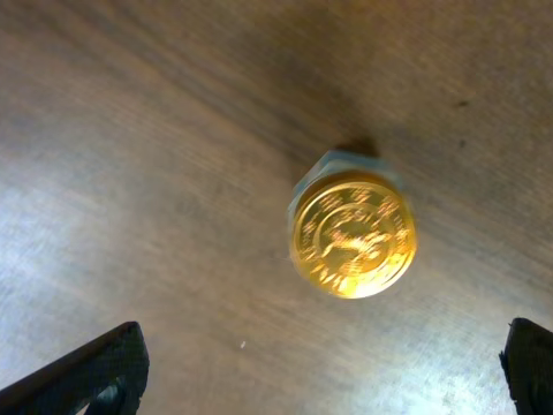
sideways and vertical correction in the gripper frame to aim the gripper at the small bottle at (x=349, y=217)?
right by 0.2 inches; up by 0.9 inches
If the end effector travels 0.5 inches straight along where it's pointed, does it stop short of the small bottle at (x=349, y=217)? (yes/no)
yes
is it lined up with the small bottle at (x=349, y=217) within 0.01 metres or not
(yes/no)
no
